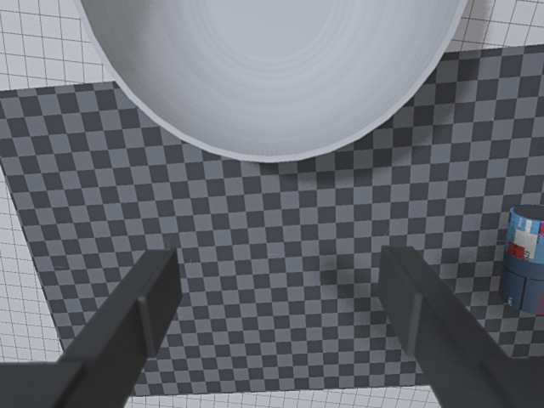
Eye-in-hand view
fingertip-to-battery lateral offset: right 14.9cm
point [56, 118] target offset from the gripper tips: left 13.8cm / up 4.2cm / forward 11.2cm
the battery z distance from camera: 20.4cm
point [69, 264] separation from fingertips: 19.6cm
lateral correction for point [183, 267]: left
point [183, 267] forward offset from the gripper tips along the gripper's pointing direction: 11.0cm
